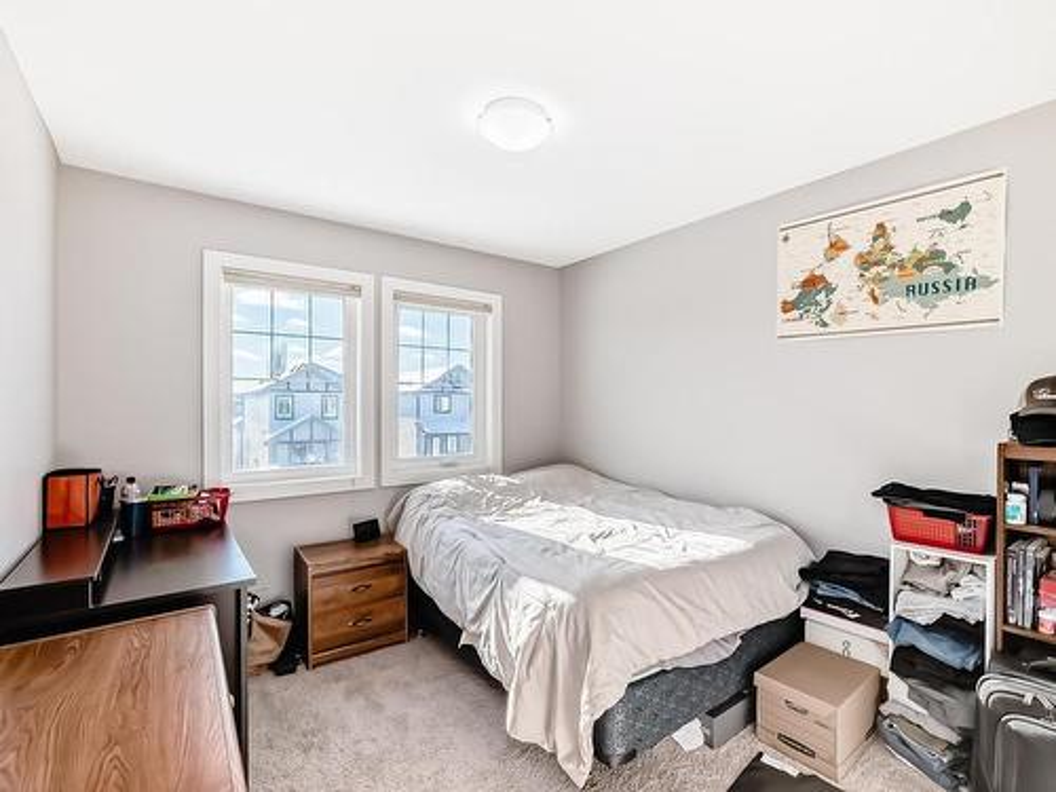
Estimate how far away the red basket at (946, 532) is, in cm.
190.9
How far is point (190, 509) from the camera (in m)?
2.338
